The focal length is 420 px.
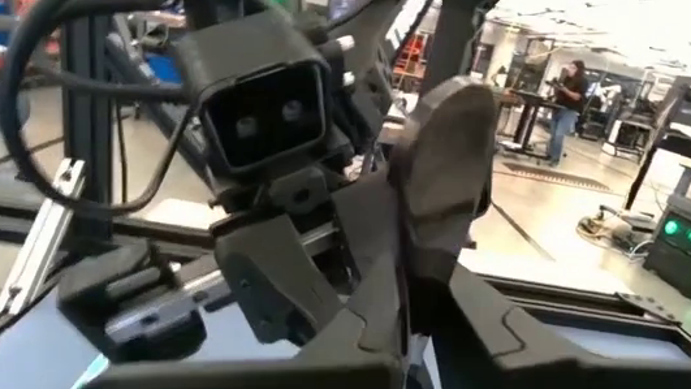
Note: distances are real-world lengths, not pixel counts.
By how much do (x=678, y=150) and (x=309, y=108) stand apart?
4.105 metres

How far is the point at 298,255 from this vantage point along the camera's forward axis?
0.151 metres

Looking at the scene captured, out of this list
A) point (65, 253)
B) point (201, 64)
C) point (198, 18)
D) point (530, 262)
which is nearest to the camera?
point (201, 64)

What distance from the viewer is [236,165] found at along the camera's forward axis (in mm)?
164

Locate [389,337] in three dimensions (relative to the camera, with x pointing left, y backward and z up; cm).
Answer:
(-0.7, -6.5, -2.2)

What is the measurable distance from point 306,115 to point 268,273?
0.062 metres

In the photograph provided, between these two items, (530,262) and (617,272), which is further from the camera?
(617,272)

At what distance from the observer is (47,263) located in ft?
1.337

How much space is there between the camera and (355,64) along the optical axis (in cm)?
26.9

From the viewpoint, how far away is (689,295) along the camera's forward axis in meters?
2.595

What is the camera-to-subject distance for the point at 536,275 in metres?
0.601

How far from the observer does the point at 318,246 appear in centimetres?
17.3

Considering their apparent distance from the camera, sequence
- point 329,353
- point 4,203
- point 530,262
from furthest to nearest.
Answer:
point 530,262 > point 4,203 > point 329,353

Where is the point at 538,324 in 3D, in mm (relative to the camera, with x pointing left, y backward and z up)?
(-31, -67, -21)

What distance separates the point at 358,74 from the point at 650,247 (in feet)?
11.557

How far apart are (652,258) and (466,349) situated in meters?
3.612

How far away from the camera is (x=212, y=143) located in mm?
155

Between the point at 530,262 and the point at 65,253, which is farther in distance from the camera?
the point at 530,262

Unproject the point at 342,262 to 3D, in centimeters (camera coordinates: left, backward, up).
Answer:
(0.1, -17.8, -2.8)

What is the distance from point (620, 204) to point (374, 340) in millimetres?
4491

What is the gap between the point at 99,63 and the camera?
411 millimetres

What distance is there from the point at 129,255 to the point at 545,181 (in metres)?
5.104
